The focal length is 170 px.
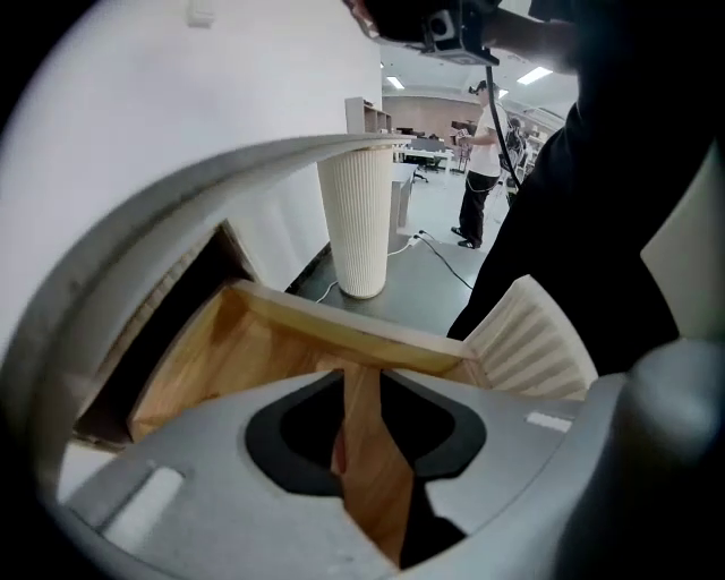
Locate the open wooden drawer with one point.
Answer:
(215, 364)

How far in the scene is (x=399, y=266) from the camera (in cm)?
104.6

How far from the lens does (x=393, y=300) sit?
89.3 centimetres

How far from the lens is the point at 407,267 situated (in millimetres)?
1041
